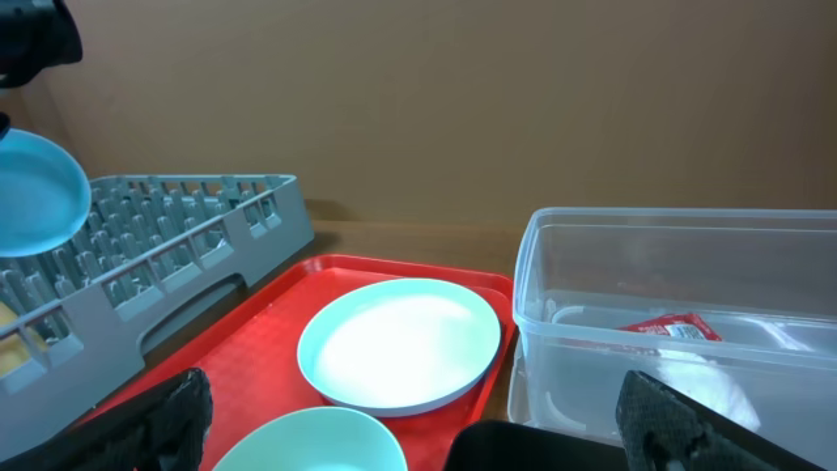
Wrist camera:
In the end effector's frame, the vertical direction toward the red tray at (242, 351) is down.
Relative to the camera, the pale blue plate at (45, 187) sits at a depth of 37 cm.
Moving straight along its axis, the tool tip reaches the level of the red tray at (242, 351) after 26 cm.
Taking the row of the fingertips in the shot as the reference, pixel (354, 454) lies below it.
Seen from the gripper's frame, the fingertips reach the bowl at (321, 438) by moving 6 cm to the left, 17 cm down and 12 cm forward.
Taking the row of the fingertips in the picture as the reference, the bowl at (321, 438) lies below it.
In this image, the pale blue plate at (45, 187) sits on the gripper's left.
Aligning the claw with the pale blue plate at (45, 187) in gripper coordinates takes 33 cm to the left and 5 cm down.
